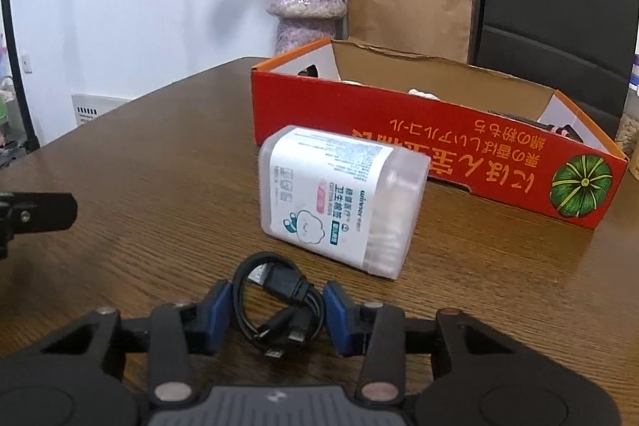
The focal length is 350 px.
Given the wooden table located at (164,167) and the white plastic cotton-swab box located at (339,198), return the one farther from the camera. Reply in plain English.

The wooden table is farther.

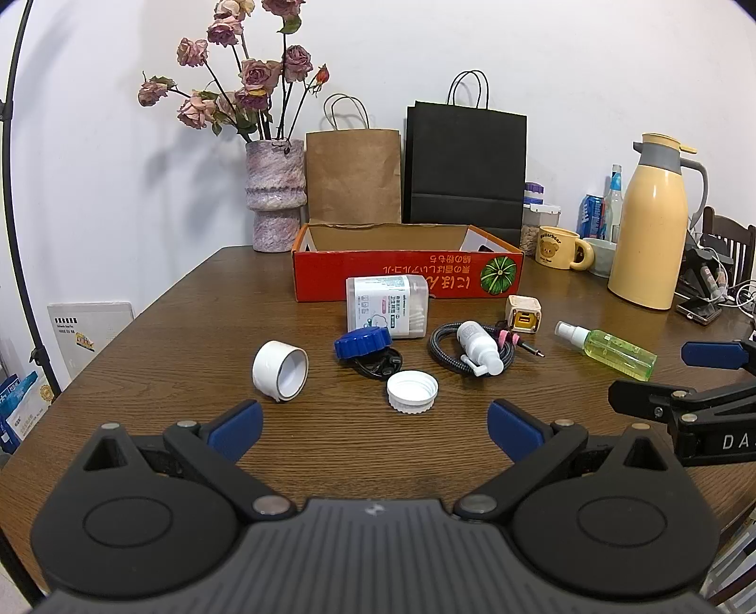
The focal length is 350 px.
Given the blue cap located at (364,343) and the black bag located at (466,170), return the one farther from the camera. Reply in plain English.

The black bag is farther.

